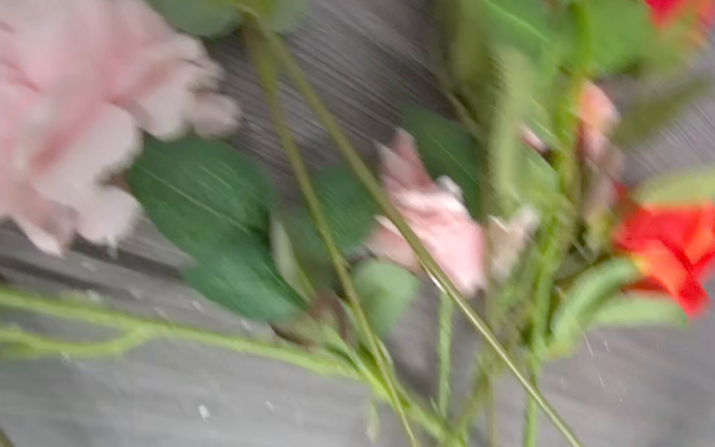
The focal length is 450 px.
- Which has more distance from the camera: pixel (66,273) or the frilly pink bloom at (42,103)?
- Farther: pixel (66,273)
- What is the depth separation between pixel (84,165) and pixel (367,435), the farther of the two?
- About 0.079 meters further away.
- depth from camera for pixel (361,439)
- I'd estimate 0.209 meters.
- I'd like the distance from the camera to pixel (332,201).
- I'd estimate 0.170 meters.
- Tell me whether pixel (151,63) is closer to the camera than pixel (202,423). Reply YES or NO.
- YES.
